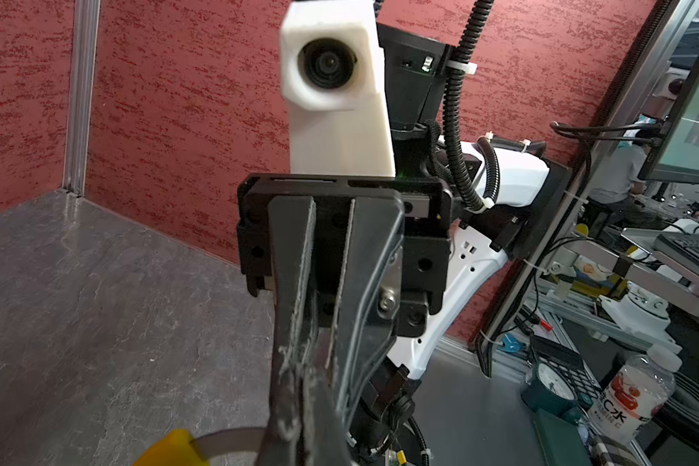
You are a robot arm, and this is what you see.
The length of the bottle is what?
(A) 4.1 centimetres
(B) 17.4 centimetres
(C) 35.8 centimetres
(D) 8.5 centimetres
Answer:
(B) 17.4 centimetres
